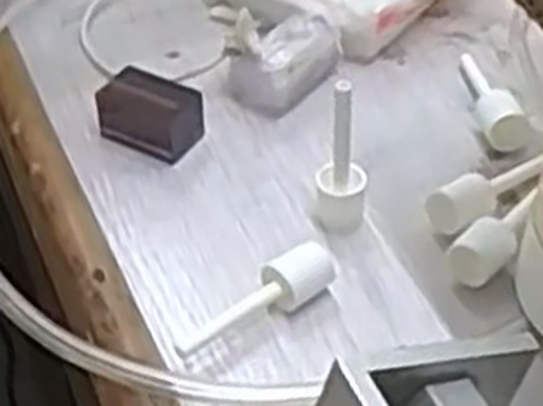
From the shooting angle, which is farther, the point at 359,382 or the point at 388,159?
the point at 388,159

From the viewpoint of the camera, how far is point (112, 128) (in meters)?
0.493

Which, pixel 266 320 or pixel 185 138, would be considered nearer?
pixel 266 320

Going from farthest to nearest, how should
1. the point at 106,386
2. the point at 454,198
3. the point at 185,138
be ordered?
the point at 185,138 > the point at 454,198 > the point at 106,386

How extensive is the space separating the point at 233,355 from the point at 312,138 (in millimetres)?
117

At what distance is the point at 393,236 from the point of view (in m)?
0.455

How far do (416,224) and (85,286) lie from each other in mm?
128

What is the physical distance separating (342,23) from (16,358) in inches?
20.46

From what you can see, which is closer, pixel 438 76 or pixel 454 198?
pixel 454 198

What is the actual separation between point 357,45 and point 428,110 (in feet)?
0.148

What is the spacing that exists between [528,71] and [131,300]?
202 millimetres

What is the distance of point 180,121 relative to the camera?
0.479 meters

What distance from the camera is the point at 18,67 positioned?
52.0cm

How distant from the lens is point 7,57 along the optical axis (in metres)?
0.514

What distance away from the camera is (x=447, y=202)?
44.1cm

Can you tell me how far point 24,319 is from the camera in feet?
1.266

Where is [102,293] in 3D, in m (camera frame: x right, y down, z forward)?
(-0.060, 0.032, 0.422)

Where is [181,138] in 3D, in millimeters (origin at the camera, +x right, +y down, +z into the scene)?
(-37, -26, 479)

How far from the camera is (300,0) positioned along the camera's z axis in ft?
1.720

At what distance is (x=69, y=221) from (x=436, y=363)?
0.615 ft

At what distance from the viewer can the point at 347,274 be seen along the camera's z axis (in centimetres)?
43.7

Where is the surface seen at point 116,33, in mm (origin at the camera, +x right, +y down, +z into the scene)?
(-74, -81, 554)

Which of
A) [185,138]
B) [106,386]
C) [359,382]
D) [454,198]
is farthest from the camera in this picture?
[185,138]
